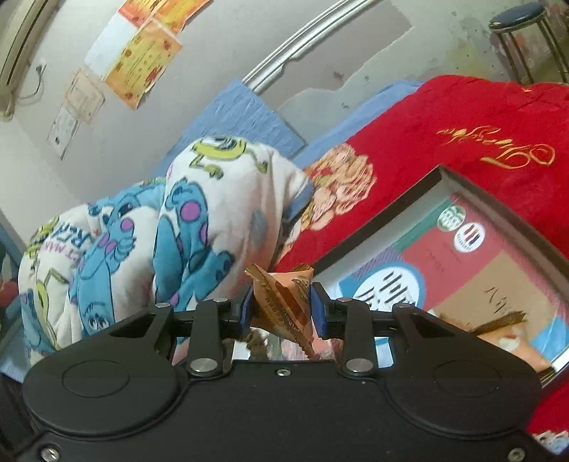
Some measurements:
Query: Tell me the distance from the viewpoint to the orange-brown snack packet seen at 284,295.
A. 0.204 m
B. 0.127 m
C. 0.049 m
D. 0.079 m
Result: B
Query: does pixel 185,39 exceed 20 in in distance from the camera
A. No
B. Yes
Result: B
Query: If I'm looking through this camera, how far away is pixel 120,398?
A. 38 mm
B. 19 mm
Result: A
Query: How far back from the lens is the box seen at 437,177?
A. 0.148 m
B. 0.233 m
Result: B
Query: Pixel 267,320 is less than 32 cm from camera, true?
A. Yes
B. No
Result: A
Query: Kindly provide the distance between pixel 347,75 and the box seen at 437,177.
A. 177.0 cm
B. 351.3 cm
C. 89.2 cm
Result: C
